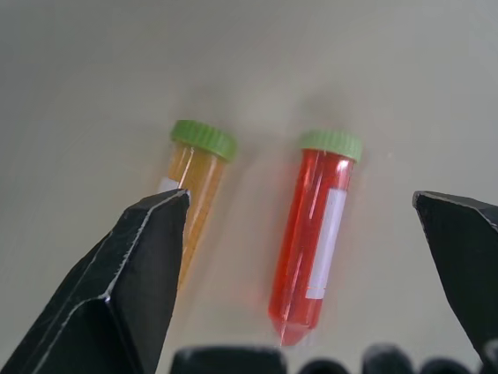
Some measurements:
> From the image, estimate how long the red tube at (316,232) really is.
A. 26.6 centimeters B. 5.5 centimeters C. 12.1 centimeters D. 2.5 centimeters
C
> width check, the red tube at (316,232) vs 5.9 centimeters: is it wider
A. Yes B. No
B
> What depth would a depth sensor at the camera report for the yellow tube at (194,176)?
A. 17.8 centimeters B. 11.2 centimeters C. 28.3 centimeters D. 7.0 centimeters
A
